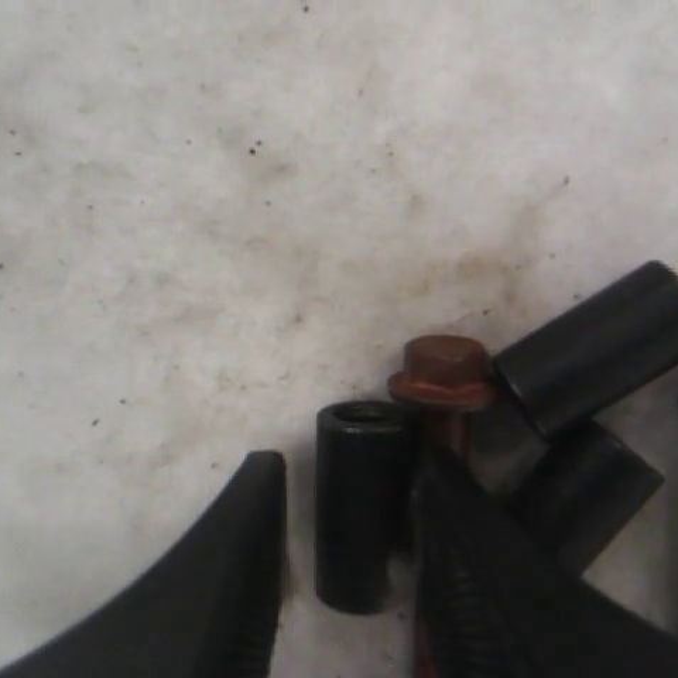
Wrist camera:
- the black sleeve longest visible dimension (centimeters): 4
- viewer distance to the white cloth (centimeters): 13
